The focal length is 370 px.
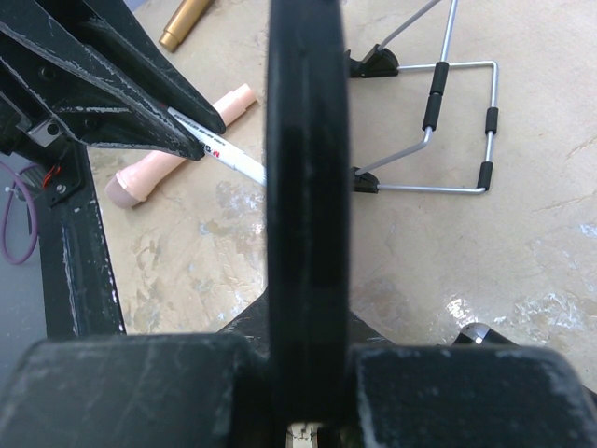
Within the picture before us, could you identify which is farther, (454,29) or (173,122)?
(454,29)

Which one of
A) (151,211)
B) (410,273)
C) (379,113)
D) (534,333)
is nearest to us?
(534,333)

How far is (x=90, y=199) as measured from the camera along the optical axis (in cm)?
54.8

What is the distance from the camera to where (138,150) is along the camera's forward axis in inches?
21.65

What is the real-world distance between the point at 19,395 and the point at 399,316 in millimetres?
317

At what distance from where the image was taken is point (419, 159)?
372 millimetres

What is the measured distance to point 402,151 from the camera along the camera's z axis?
364 mm

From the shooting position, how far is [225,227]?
0.44m

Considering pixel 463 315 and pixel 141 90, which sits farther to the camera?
pixel 463 315

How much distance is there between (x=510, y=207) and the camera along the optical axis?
12.74 inches

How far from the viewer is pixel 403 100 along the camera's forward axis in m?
0.40

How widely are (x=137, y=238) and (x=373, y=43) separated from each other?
39.2cm

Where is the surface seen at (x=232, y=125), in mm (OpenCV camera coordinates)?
(-98, -139, 490)

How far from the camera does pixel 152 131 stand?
173 millimetres

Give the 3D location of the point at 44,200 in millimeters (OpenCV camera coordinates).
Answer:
(-422, -48, 585)

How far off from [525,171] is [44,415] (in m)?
0.38

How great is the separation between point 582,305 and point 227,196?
0.37 m
